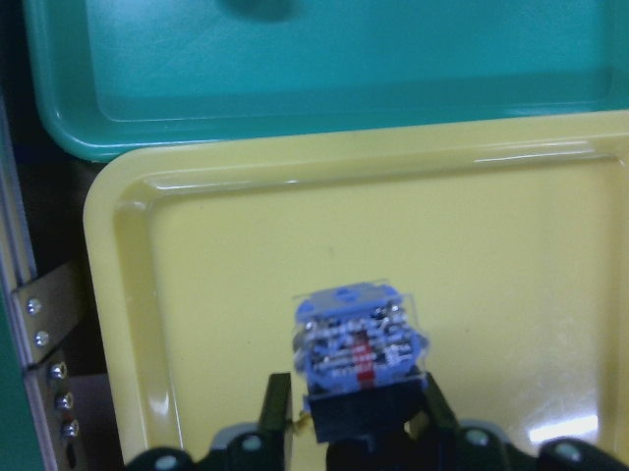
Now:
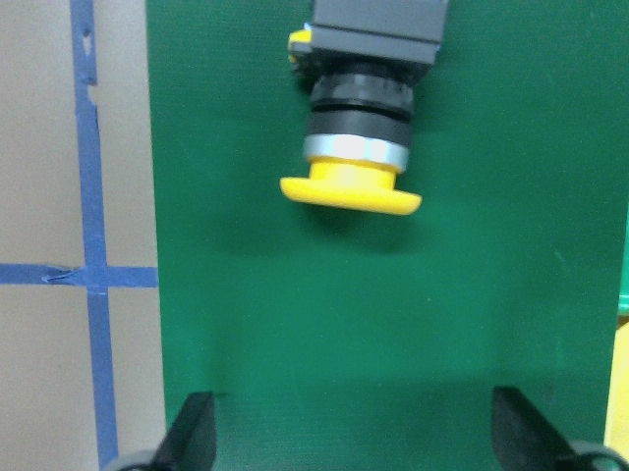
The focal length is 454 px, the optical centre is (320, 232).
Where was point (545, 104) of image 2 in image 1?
out of view
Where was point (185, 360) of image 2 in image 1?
out of view
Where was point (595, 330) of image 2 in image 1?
out of view
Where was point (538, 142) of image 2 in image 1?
out of view
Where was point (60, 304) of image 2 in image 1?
out of view
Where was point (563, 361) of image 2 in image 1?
out of view
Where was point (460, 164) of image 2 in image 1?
out of view
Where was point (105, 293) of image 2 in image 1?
out of view
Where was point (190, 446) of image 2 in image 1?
on the gripper
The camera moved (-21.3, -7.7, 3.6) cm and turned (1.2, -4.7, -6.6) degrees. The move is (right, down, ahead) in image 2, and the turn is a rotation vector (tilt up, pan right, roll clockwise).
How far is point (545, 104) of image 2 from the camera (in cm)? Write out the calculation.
Same point in image 1: out of view, so can't triangulate
Estimated depth ~ 14.1 cm
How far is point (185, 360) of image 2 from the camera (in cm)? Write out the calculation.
Same point in image 1: out of view, so can't triangulate
Estimated depth ~ 15.0 cm
